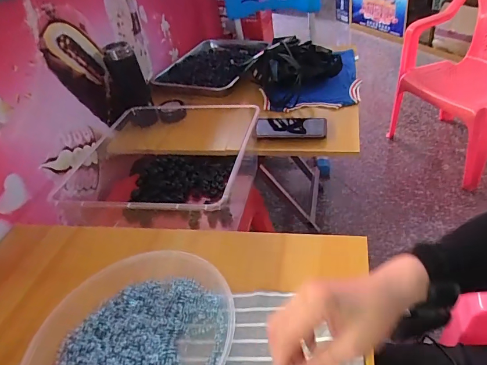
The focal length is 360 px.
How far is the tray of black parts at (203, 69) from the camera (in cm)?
110.2
